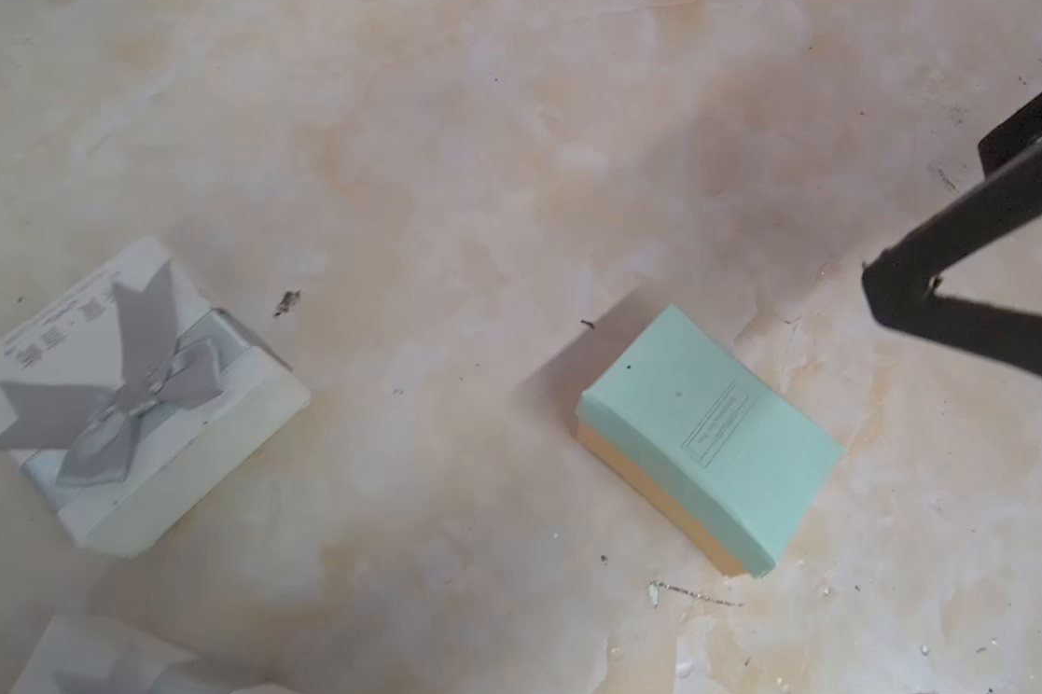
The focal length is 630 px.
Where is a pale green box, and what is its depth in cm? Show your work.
Position in the image: (696, 430)
Opposite edges: (615, 363), (799, 522)
Span in the image = √((799 − 615)² + (522 − 363)²) = 243 px
Real span ≈ 7.7 cm
Depth = focal length × real span / span in the image = 630 × 7.7 / 243 = 20.0 cm
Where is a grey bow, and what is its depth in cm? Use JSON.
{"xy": [80, 419], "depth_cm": 19.3}
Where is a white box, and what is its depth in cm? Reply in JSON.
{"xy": [62, 349], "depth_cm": 20.1}
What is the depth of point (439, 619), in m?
0.218
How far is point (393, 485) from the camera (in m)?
0.232
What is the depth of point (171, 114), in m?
0.279
